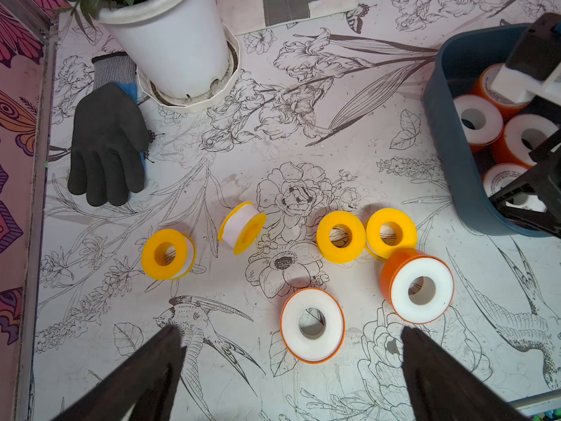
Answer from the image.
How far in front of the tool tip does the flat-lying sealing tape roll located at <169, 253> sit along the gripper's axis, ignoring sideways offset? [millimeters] 192 mm
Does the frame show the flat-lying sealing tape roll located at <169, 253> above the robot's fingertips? yes
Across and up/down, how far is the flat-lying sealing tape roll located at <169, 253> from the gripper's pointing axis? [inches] 6.5 in to the left, 4.2 in down
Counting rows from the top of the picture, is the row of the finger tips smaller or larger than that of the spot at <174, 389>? smaller
